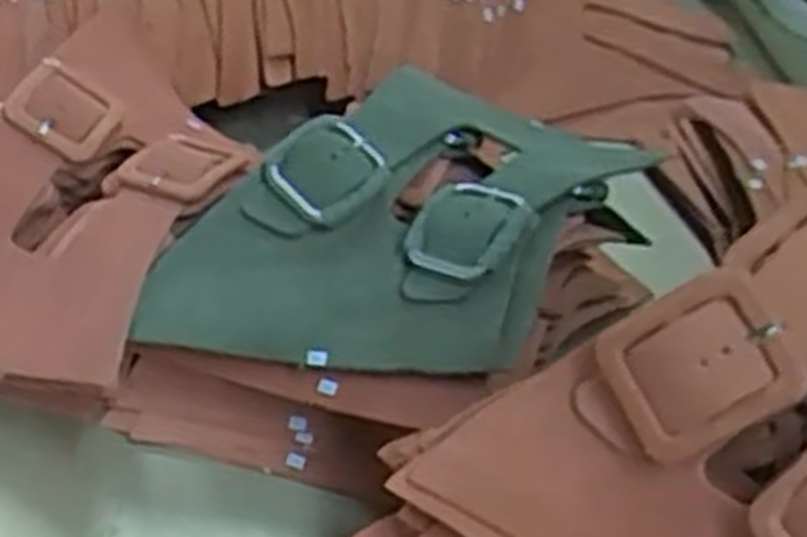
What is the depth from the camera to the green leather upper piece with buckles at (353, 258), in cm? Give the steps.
Edge pixels: (129, 337), (653, 156)
Physical size across the line of sight ≈ 23.9 cm
Size in the image = √((653 - 129)² + (337 - 156)²) = 554 px
Focal length ≈ 1160 px
Distance from the camera = focal length × physical size / size in the image = 1160 × 23.9 / 554 = 50.0 cm
